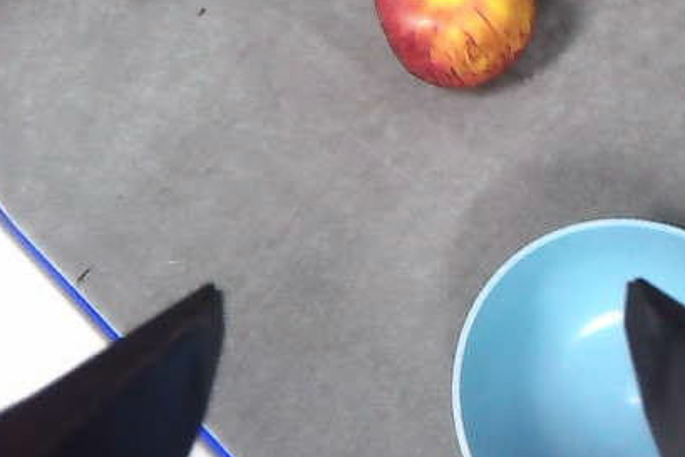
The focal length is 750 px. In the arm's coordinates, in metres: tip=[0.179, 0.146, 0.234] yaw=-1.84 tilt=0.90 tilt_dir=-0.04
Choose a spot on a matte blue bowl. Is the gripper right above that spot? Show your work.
Matte blue bowl: at (556, 446)
Spot straight below the gripper: (560, 438)
Offset right in the image ≈ -0.001 m
Offset up in the image ≈ -0.002 m
Image right, in the arm's axes = (cos(yaw), sin(yaw)) = (cos(-1.84), sin(-1.84)) = (-0.266, -0.964)
Image up, in the arm's axes = (-sin(yaw), cos(yaw)) = (0.964, -0.266)
Move = offset right × image right + offset up × image up = -0.001 × (-0.266, -0.964) + (-0.002) × (0.964, -0.266) = (-0.002, 0.001) m
New position = tip + move = (0.179, 0.146) + (-0.002, 0.001) = (0.177, 0.147) m
Length of the move = √((-0.002)² + 0.001²) = 0.002 m
Lined up (within 0.02 m)? 0.002 < 0.02, so yes
